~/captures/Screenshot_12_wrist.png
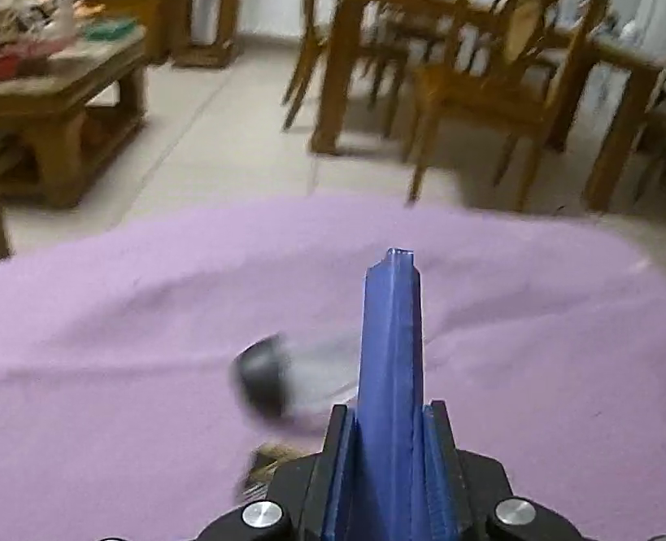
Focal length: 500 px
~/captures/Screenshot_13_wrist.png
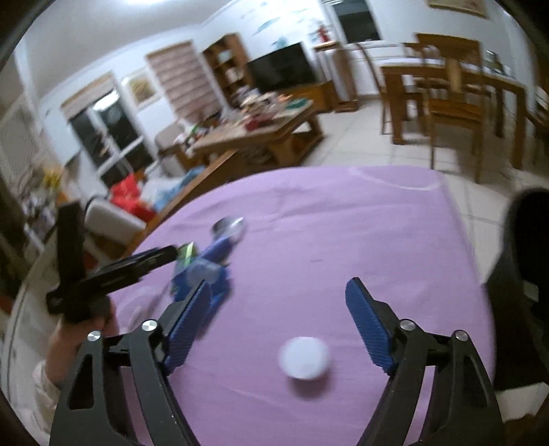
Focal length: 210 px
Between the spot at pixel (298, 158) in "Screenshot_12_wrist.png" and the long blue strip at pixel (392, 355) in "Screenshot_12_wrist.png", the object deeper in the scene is the spot at pixel (298, 158) in "Screenshot_12_wrist.png".
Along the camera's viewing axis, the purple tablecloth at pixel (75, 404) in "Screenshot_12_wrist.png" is 19.1 centimeters out.
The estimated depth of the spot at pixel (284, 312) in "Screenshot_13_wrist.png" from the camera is 19.5 centimeters.
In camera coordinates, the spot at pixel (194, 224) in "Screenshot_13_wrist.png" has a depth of 37.7 centimeters.
